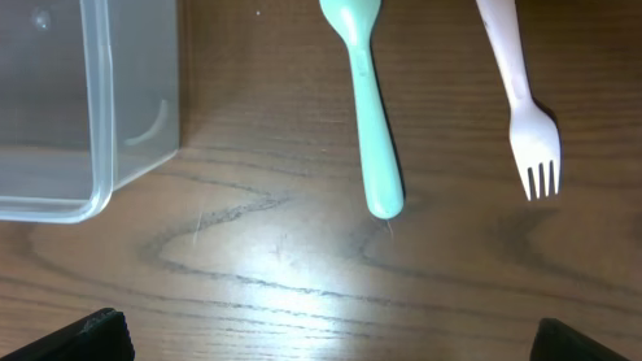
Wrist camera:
Operator: Which direction, left or right, is a sideways-moving arm going if it passes over the spoon near (358, 18) before the pale fork near (533, 131)?
Robot: Right
Operator: Where would you grab the pale fork near (533, 131), its left or right side, to pull it in toward the middle of the image?
Robot: Left
Operator: Which side of the photo, top or bottom, should a crop start from so that the pale fork near (533, 131) disappears before the spoon near (358, 18)?
Robot: Bottom
